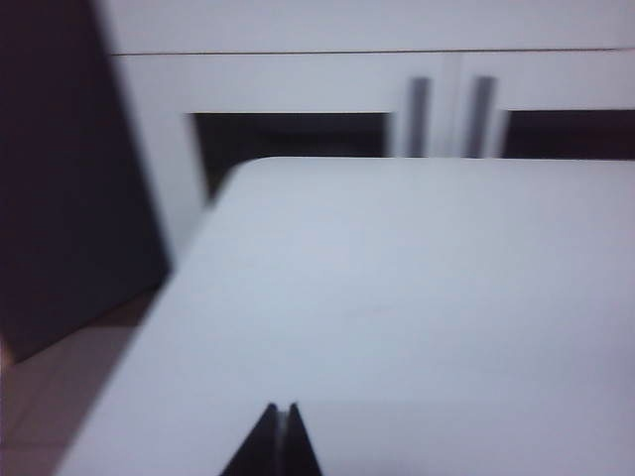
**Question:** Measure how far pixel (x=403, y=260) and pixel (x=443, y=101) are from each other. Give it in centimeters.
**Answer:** 28.5

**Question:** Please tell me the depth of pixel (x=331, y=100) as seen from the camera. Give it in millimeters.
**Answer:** 567

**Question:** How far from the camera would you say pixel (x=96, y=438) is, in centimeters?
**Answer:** 23.5

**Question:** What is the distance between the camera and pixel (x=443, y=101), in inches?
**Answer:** 22.2

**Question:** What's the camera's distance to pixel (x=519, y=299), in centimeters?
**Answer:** 32.2

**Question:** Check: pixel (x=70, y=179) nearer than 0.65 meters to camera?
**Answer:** Nope

